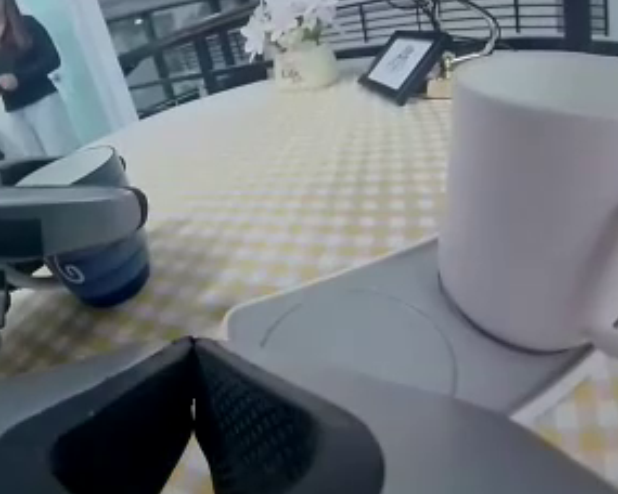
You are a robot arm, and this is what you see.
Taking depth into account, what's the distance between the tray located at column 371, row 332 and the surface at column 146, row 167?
36.4 centimeters

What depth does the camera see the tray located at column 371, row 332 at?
14.1 centimeters

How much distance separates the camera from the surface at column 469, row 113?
10.1 centimeters

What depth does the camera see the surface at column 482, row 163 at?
10.3 centimeters

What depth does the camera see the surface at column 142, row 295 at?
19.3 centimeters

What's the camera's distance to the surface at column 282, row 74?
56.6 centimeters

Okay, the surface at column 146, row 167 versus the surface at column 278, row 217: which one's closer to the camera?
The surface at column 278, row 217

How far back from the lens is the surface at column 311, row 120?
42.4 centimeters

